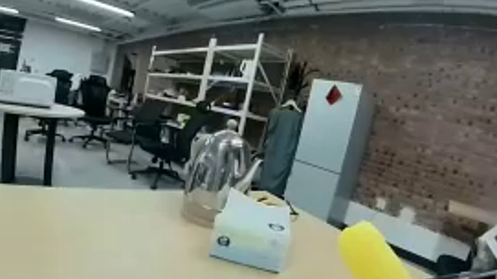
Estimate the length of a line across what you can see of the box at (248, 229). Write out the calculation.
Physical span ~ 13.1 cm
Edges: (215, 221), (289, 239)
Span in pixels = sqrt((289 - 215)**2 + (239 - 221)**2) = 76 px
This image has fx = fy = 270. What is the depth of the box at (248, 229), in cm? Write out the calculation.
Distance = focal length * physical span / span in pixels = 270 * 13.1 / 76 = 46.5 cm
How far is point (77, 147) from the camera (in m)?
3.715
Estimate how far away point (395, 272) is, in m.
0.244
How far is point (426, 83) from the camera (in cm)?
239.4
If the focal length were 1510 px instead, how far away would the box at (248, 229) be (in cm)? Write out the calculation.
Distance = focal length * physical span / span in pixels = 1510 * 13.1 / 76 = 260.3 cm
